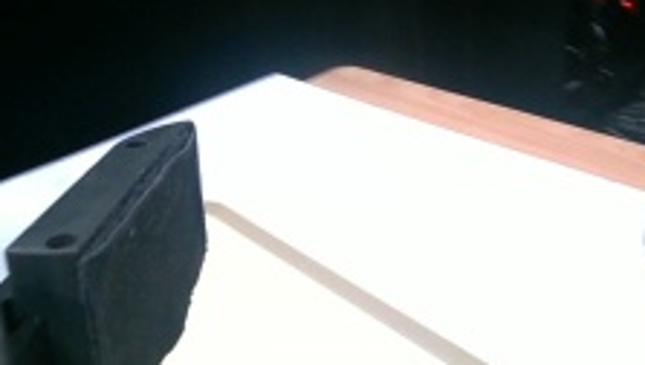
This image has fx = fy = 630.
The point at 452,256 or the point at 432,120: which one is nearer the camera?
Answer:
The point at 452,256
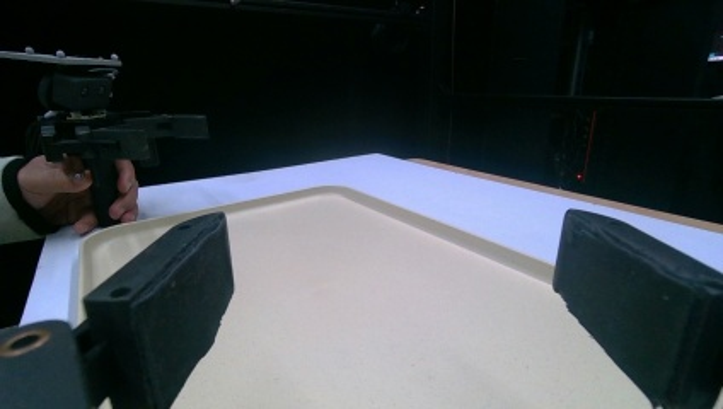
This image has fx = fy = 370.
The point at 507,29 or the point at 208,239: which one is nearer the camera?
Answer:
The point at 208,239
